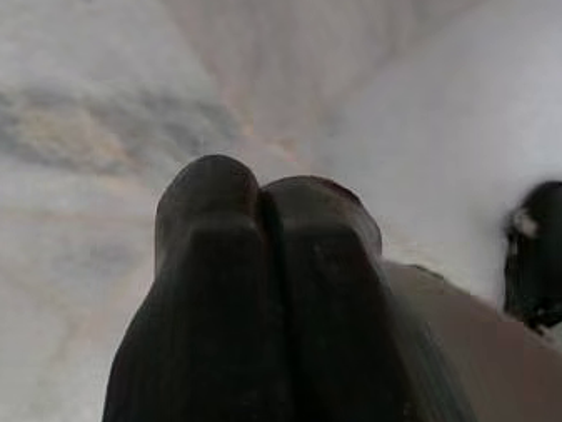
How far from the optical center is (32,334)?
647 mm

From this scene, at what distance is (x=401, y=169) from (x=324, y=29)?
0.145 metres

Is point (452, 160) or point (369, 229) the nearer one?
point (369, 229)

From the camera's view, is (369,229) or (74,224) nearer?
(369,229)

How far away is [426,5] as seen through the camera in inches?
24.35

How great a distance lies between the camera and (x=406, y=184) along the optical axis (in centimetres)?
63.4

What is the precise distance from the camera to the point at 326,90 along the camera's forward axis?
62.4 cm

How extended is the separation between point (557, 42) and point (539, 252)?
188 mm

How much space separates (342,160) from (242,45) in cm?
14.0

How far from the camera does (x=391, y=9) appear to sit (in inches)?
24.33

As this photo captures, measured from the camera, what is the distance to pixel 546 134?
633 millimetres

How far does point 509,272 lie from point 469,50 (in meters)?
0.202

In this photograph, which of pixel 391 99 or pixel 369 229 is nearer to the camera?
pixel 369 229

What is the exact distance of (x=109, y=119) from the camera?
62.4 centimetres

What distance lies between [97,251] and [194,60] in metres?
0.202

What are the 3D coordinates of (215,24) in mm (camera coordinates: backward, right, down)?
(-617, -60, -172)

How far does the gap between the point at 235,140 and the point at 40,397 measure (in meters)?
0.313

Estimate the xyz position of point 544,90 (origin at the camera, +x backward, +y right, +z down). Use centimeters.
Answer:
(-62.9, 23.4, -10.8)

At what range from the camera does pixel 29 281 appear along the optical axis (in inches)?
25.25

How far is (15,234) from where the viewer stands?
636mm

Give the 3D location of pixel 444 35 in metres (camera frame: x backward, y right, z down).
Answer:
(-0.621, 0.146, -0.158)
